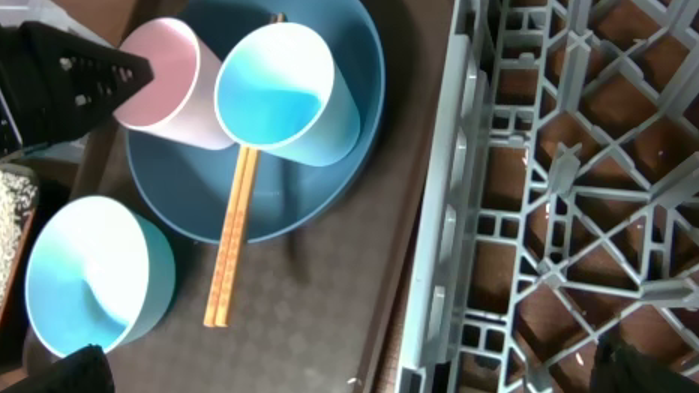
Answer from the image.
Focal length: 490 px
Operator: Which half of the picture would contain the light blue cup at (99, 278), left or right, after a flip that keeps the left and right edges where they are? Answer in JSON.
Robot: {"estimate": "left"}
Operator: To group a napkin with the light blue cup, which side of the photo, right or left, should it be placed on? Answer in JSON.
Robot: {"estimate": "left"}
